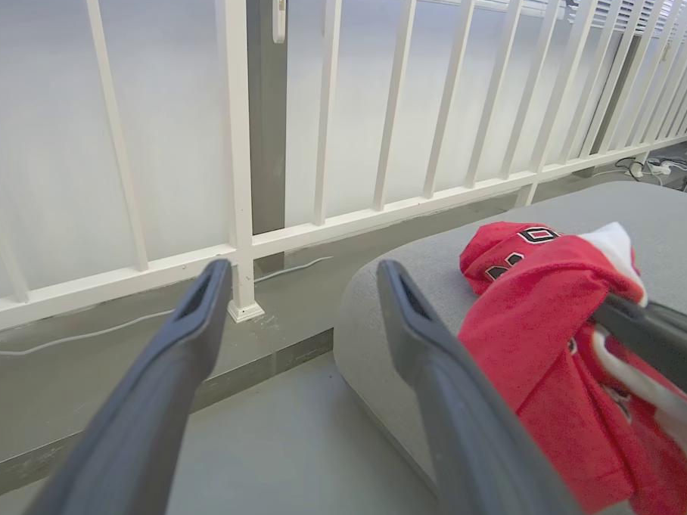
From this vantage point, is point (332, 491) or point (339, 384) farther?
point (339, 384)

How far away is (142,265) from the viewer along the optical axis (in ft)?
2.173

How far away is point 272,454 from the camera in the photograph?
2.195 feet

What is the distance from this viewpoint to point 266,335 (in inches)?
32.83

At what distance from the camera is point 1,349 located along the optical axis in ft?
2.223

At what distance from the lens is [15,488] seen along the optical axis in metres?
0.518

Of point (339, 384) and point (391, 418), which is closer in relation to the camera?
point (391, 418)

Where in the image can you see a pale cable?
(57,342)

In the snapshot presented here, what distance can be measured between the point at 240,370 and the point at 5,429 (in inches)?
16.39

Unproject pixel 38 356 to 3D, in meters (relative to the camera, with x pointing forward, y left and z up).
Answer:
(0.678, 0.627, -0.208)

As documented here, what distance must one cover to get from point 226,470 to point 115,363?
0.313 meters

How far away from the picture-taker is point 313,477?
2.121ft

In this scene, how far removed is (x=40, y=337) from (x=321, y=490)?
66.9cm

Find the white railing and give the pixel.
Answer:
(238,142)

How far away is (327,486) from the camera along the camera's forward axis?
63.5 cm

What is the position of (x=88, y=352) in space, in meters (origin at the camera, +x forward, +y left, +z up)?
(0.711, 0.535, -0.201)

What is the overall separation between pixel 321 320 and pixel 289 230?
0.233 meters

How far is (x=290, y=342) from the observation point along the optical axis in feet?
2.701
